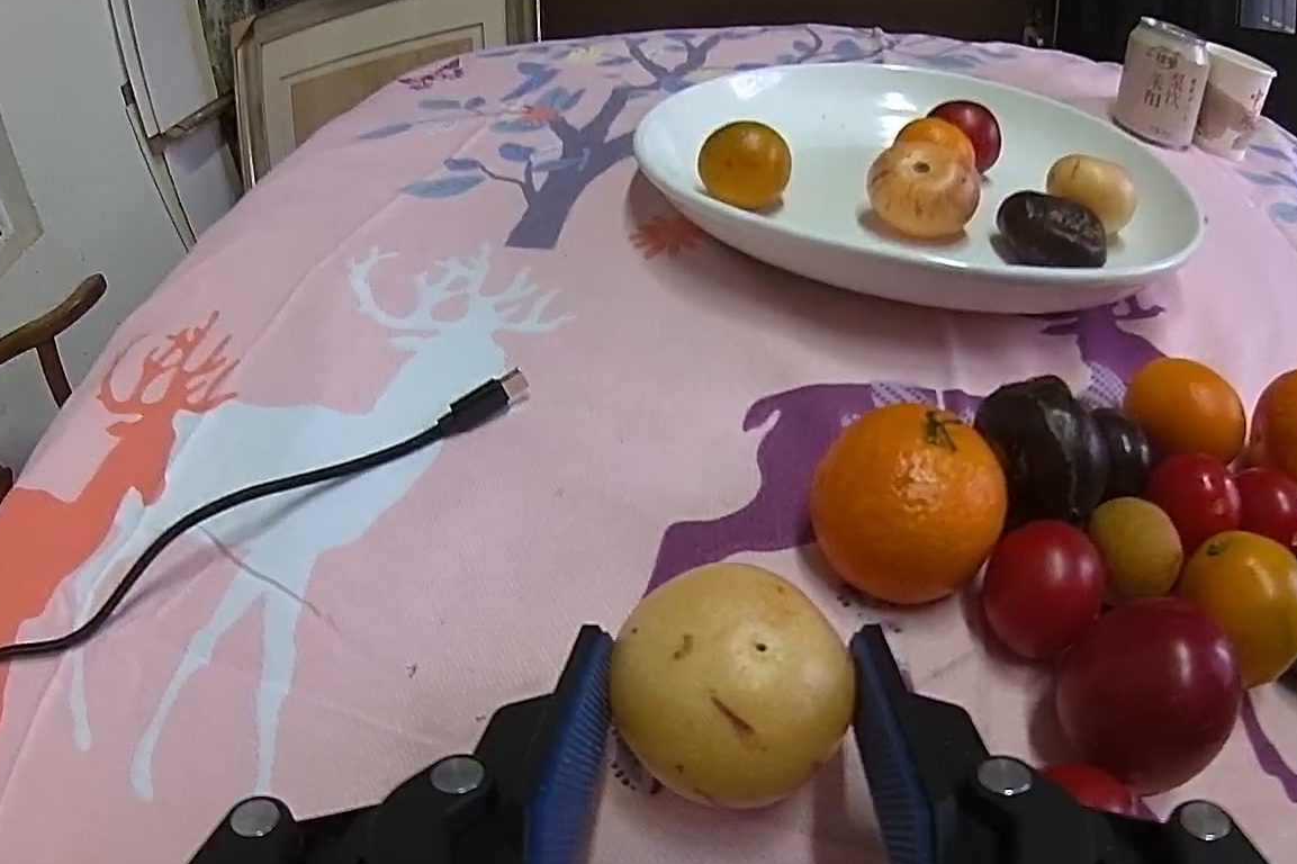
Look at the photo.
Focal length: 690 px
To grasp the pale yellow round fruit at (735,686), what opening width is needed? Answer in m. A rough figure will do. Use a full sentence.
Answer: The real-world width of the pale yellow round fruit at (735,686) is close to 0.04 m.
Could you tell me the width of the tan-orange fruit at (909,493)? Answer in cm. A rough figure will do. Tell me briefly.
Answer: Edge to edge, the tan-orange fruit at (909,493) spans 4 cm.
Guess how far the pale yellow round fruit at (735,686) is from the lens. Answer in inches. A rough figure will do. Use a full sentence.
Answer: The camera is separated from the pale yellow round fruit at (735,686) by 4 in.
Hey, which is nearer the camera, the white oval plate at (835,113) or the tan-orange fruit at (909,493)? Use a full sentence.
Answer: For the white oval plate at (835,113) versus the tan-orange fruit at (909,493), closer to the camera is the tan-orange fruit.
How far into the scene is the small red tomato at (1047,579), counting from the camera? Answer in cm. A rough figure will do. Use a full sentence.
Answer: The small red tomato at (1047,579) lies at roughly 14 cm from the camera.
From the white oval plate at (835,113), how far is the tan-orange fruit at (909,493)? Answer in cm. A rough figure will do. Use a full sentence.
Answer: The actual distance between the white oval plate at (835,113) and the tan-orange fruit at (909,493) is close to 30 cm.
